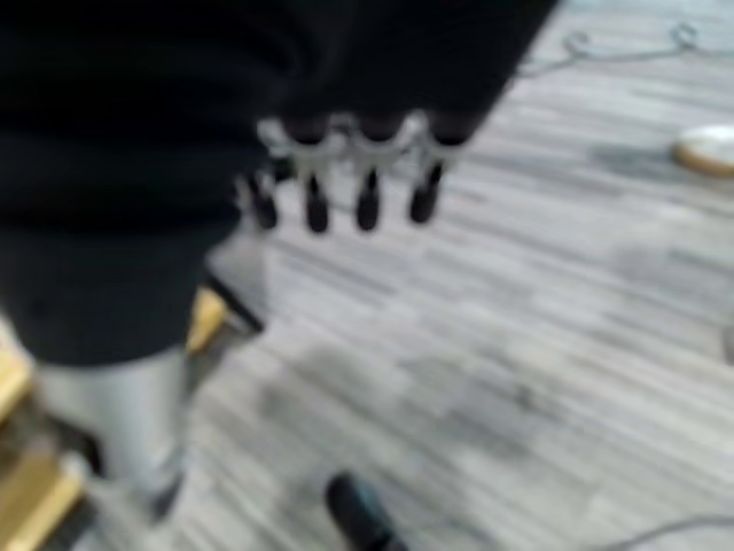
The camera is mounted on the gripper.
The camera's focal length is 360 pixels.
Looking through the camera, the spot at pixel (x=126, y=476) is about 0.13 meters away.
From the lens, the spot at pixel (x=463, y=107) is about 0.11 meters away.
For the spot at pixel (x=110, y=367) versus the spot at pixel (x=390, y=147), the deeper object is the spot at pixel (x=390, y=147).
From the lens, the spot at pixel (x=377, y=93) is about 0.10 meters away.
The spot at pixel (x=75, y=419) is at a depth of 0.11 meters.
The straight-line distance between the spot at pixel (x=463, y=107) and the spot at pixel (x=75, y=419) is 0.15 meters.
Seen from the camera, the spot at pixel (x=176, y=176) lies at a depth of 0.07 meters.
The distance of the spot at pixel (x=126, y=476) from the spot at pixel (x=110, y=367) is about 0.05 meters.
